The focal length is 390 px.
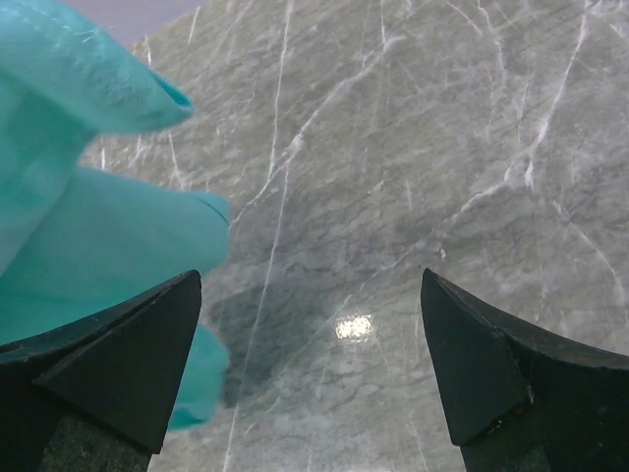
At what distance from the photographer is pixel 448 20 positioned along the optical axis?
0.374 m

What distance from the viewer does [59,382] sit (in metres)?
0.071

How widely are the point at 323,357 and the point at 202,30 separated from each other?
443 mm

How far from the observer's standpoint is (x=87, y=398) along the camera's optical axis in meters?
0.079

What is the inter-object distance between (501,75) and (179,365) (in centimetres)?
34.6

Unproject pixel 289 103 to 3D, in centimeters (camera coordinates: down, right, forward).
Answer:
(-14.0, -3.5, 41.5)

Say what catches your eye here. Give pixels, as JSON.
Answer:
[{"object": "teal cloth", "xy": [88, 216]}]

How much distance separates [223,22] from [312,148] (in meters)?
0.248

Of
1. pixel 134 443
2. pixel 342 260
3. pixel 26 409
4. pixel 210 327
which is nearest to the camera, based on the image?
pixel 26 409

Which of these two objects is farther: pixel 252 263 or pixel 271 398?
pixel 252 263

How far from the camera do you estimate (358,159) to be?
365 mm

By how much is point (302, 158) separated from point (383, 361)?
207 millimetres

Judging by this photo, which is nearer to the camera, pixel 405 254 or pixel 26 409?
pixel 26 409

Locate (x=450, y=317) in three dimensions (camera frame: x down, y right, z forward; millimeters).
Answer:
(25, 38, 114)

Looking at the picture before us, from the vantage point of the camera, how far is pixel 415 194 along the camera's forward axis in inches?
13.19

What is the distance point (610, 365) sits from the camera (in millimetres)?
61

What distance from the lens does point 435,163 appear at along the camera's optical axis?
1.103ft

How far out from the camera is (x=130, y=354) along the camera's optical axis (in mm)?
96
